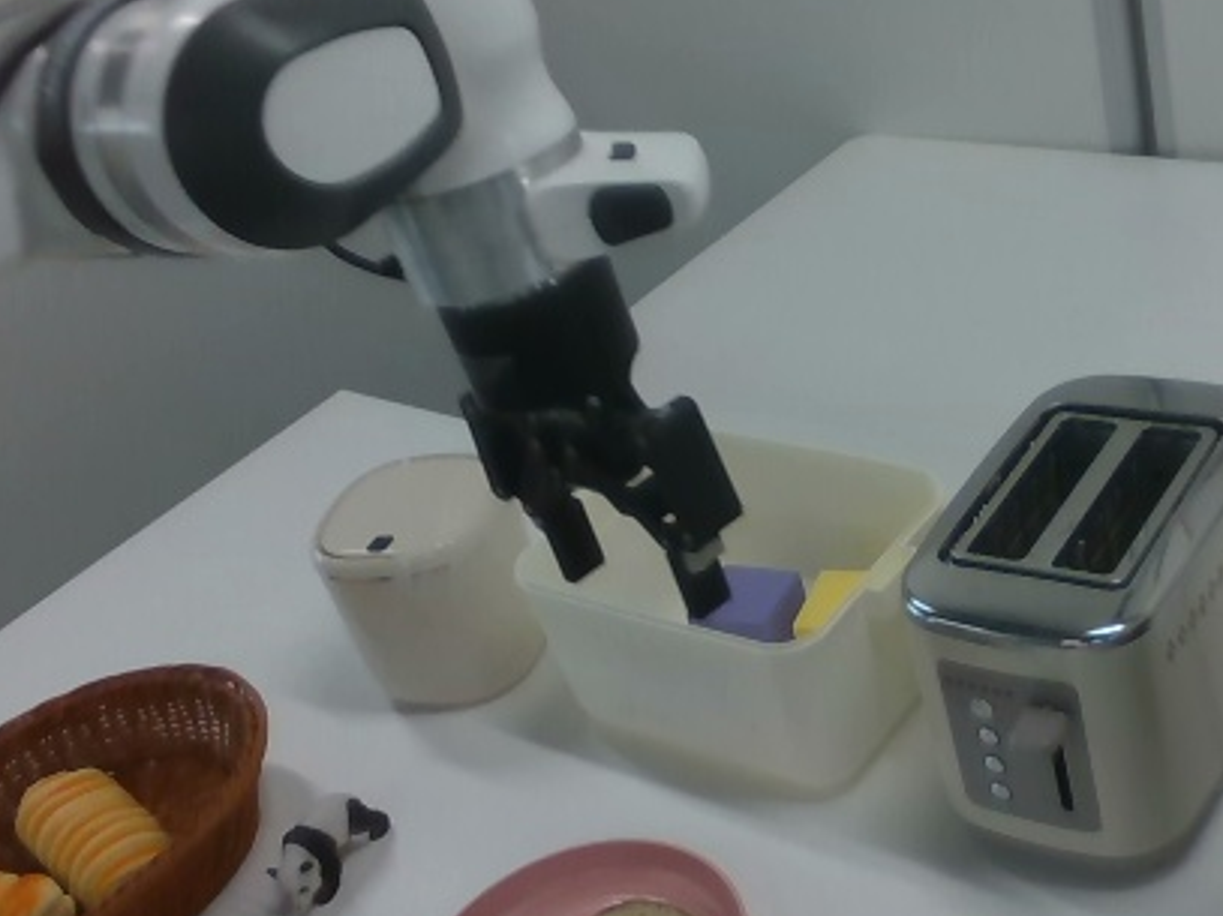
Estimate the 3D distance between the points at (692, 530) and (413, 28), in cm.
23.0
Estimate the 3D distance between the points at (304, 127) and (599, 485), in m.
0.215
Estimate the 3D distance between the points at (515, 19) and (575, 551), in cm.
26.5
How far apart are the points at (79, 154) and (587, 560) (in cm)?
30.6
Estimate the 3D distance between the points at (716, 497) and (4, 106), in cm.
31.1
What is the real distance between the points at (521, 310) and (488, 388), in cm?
4.1
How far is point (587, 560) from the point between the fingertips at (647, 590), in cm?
4.4
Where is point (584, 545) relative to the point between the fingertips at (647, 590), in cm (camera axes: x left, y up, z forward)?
3.2, 2.0, 2.6
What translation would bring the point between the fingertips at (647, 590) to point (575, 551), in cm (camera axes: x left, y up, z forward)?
3.6, 1.7, 2.3
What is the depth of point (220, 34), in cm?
61.3
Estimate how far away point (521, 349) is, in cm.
74.0
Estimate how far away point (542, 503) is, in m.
0.836
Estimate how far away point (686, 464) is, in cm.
75.3
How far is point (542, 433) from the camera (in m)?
0.795
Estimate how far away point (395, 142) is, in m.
0.646
